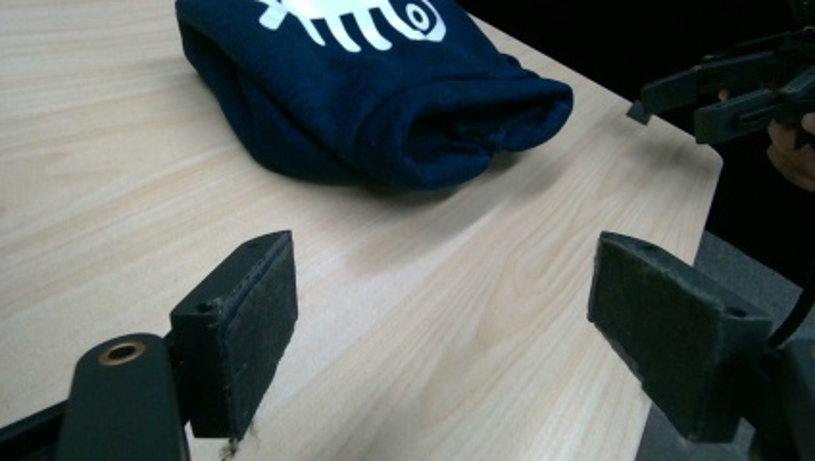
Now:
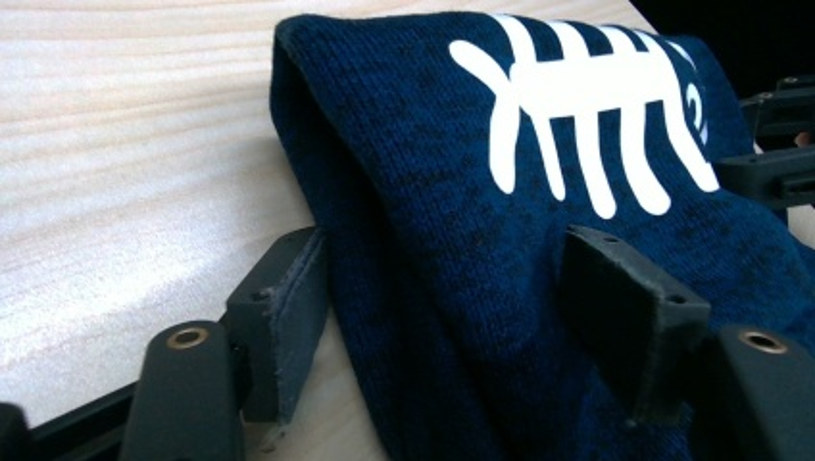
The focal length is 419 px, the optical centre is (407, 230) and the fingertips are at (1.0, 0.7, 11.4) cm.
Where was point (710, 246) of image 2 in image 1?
[414, 54]
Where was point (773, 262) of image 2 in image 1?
[446, 55]
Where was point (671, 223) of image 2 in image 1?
[395, 51]
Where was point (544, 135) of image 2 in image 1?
[308, 26]
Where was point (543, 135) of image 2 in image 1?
[307, 26]
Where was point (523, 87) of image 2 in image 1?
[290, 6]
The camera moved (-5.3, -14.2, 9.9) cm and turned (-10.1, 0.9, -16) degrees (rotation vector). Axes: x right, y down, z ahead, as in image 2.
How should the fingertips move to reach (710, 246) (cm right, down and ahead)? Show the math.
Same point in image 1: (414, 54)
Lens distortion: small
Corrected for the turn = (414, 54) rotated by (10.1, -0.9, 16) degrees = (472, -31)
Shift in y = -31 - 246 = -277 px
Pixels from centre = -31 - 230 = -261 px
Depth = (focal length · move down - pixels from centre · move ahead) / shift = (419 · (-14.2) - (-261) · 9.9) / (-277) = (-5949.8 - (-2583.9)) / (-277) = -3365.9 / (-277) = 12.2 cm
Right of the camera = (x - centre x) · depth / focal length = (710 - 407) · 12.2 / 419 = 8.8 cm
Down from the camera = (y - centre y) · depth / focal length = (246 - 230) · 12.2 / 419 = 0.5 cm
Offset = (right, down, depth) - fingertips = (8.8, 0.5, 12.2) - (1.0, 0.7, 11.4) = (7.8, -0.2, 0.8) cm
Between the fingers? no
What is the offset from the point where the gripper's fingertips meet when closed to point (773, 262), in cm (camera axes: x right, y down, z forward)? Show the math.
Same point in image 1: (446, 55)
Lens distortion: small
Corrected for the turn = (446, 55) rotated by (10.1, -0.9, 16) degrees = (505, -19)
Shift in y = -19 - 262 = -281 px
Pixels from centre = -19 - 230 = -249 px
Depth = (focal length · move down - pixels from centre · move ahead) / shift = (419 · (-14.2) - (-249) · 9.9) / (-281) = (-5949.8 - (-2465.1)) / (-281) = -3484.7 / (-281) = 12.4 cm
Right of the camera ≈ 11.0 cm
Down from the camera ≈ 0.9 cm
Offset = (right, down, depth) - fingertips = (11.0, 0.9, 12.4) - (1.0, 0.7, 11.4) = (10.0, 0.2, 1.0) cm
Between the fingers? no
